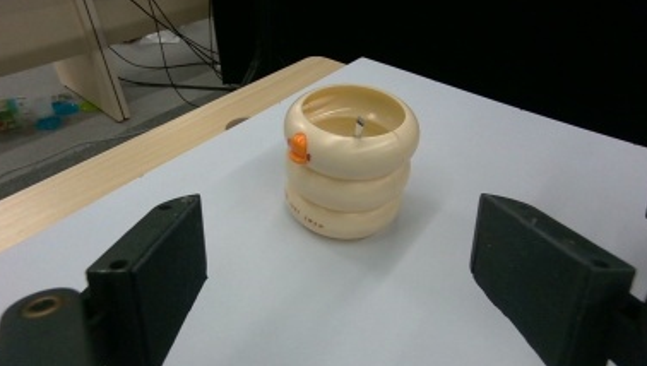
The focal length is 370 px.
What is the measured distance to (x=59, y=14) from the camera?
50.40 inches

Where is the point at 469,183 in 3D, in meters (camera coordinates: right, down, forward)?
(0.146, 0.001, 0.378)

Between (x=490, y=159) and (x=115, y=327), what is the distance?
41.0 centimetres

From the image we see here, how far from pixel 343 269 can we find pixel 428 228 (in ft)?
0.296

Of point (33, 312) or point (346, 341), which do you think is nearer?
point (33, 312)

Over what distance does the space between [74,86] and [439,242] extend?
6.658ft

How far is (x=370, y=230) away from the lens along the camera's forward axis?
30.2 cm

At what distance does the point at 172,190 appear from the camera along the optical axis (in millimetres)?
345

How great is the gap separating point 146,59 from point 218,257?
2181mm

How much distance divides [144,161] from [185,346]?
0.821ft

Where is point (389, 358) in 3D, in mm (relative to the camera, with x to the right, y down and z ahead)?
(42, 113, 238)

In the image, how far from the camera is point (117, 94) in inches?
61.59

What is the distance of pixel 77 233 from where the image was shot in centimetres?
29.7

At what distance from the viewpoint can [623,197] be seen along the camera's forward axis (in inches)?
14.57

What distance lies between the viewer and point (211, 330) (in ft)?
0.797

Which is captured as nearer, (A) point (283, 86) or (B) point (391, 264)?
(B) point (391, 264)

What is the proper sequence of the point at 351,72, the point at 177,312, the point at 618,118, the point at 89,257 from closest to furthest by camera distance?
the point at 177,312 → the point at 89,257 → the point at 351,72 → the point at 618,118

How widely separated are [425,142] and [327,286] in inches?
8.89

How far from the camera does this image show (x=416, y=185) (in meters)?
0.371

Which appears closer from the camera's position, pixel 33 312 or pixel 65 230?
pixel 33 312

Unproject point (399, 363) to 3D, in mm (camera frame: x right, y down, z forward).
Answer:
(49, 115, 236)

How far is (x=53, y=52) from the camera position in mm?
1322

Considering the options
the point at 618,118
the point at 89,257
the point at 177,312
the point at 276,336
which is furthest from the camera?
the point at 618,118
